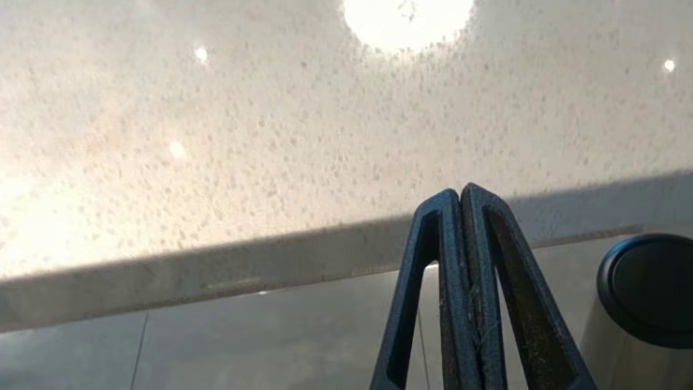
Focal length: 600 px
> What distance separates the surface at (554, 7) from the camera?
40.0 centimetres
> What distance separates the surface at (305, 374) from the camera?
114.4 centimetres
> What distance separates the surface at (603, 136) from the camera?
30.9 centimetres
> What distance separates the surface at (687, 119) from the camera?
30.7 centimetres
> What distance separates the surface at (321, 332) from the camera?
120.1 centimetres
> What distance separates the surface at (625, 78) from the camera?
33.8 centimetres
